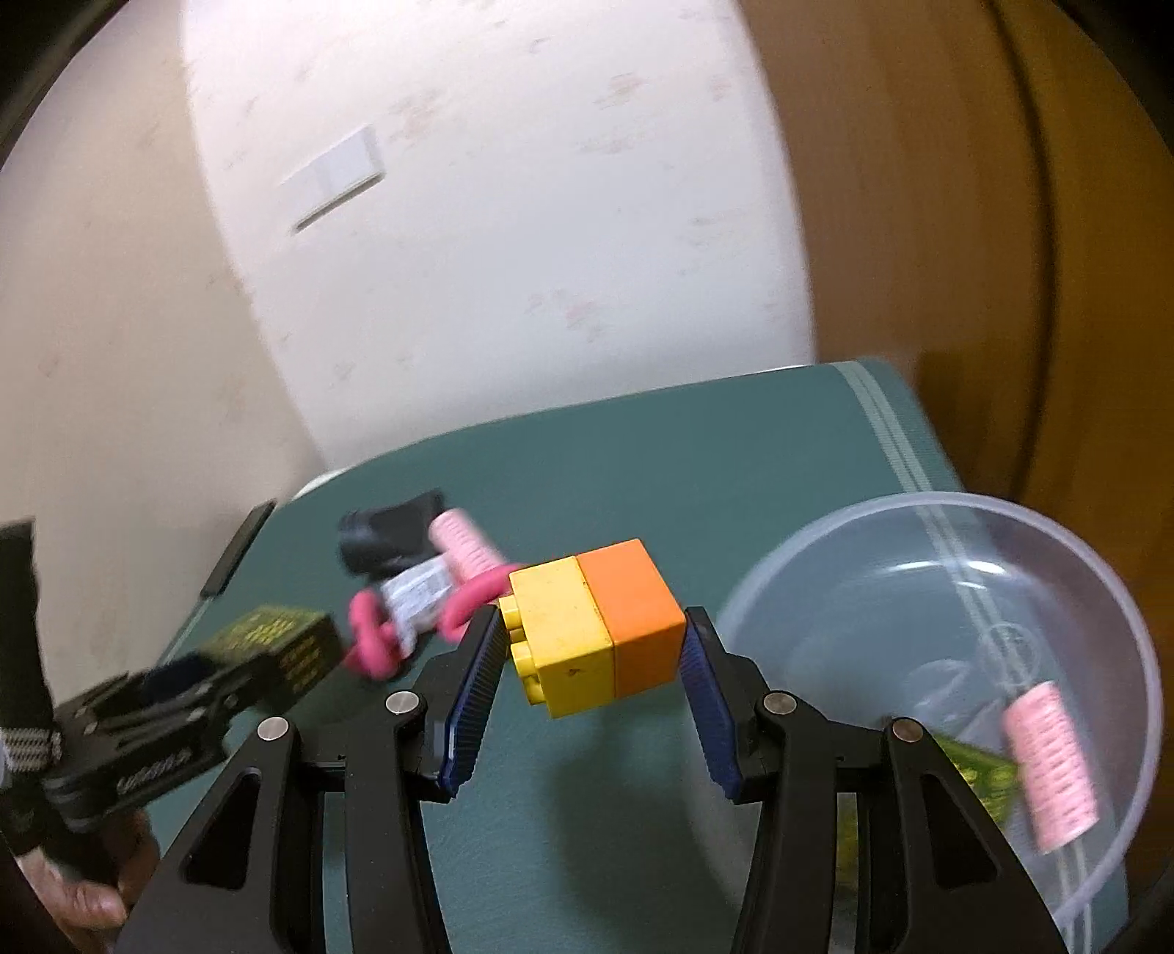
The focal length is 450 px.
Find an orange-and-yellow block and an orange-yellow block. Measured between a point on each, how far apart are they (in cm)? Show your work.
Orange-and-yellow block: at (596, 624), depth ≈ 11.1 cm
Orange-yellow block: at (642, 614), depth ≈ 11.2 cm
Gap across the image ≈ 1.2 cm
Depth gap = 11.2 − 11.1 = 0.1 cm
Straight-line distance = √(gap across the image² + depth gap²) = √(1.2² + 0.1²) = 1.2 cm
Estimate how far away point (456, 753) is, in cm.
6.8
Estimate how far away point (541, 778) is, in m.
0.180
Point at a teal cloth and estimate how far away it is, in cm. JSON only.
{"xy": [569, 846], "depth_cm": 15.0}
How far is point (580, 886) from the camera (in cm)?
13.4
